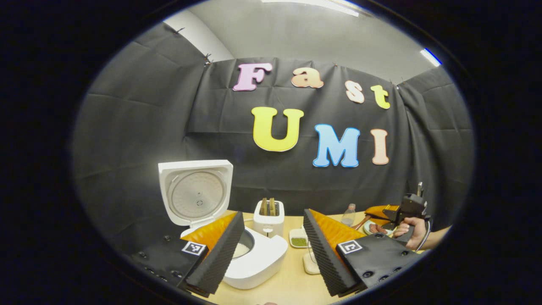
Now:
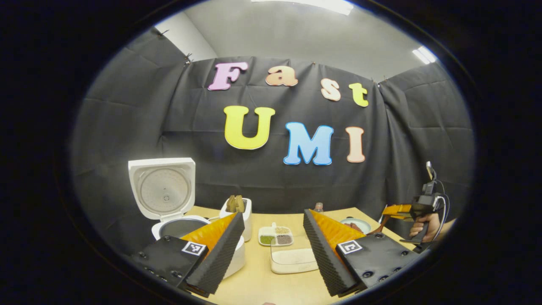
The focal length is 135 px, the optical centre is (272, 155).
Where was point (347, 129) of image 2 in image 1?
[372, 132]
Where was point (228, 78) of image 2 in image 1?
[253, 78]
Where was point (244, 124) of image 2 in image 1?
[273, 125]
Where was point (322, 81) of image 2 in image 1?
[346, 83]
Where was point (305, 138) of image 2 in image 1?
[333, 140]
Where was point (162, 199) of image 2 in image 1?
[195, 204]
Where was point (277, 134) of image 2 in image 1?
[306, 136]
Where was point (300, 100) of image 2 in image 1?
[327, 102]
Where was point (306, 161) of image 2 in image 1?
[335, 163]
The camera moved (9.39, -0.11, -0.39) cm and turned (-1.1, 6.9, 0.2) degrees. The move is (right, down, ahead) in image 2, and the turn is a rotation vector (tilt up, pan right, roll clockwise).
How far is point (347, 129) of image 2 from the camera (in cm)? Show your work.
In image 1: (372, 132)
Lens distortion: too large to triangulate
Depth ~ 92.6 cm
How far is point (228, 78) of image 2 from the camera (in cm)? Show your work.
In image 1: (253, 78)
Lens distortion: too large to triangulate
Depth ~ 91.4 cm
